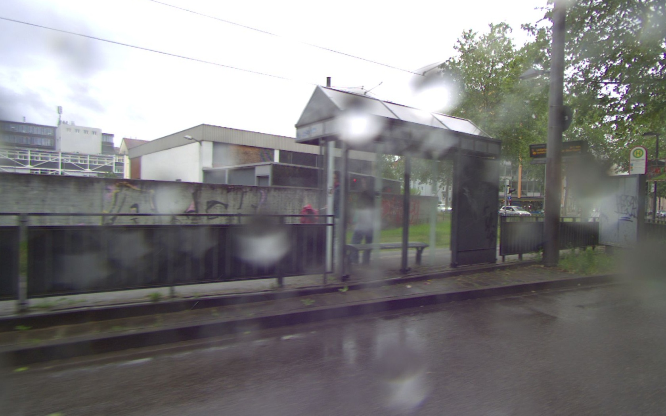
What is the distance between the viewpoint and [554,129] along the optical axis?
873 centimetres

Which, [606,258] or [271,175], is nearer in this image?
[606,258]

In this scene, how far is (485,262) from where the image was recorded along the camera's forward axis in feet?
26.7

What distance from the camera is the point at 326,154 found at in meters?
6.38

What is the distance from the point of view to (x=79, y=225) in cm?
1199

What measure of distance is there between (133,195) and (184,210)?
5.36 ft

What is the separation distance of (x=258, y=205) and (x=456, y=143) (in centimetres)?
924

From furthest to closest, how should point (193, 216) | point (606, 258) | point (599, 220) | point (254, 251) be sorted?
point (193, 216) → point (599, 220) → point (606, 258) → point (254, 251)

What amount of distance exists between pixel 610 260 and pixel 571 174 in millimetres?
60744

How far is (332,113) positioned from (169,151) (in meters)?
20.4

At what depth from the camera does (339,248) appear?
245 inches

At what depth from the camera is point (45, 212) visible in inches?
455

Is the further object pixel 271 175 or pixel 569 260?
pixel 271 175

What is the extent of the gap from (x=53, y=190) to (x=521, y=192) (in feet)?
242

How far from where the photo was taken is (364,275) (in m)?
6.50

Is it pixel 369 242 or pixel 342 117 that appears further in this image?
pixel 369 242

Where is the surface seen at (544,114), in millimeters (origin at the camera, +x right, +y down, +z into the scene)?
(4880, -2072, 8836)

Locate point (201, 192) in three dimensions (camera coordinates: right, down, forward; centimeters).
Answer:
(-460, -52, 1390)

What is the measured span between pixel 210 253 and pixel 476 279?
4557 mm

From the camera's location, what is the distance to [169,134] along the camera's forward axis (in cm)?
2388

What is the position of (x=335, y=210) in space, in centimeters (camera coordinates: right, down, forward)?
(4, 4, 675)

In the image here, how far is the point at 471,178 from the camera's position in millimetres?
7891

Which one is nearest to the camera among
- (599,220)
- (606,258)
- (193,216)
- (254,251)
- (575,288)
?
(254,251)
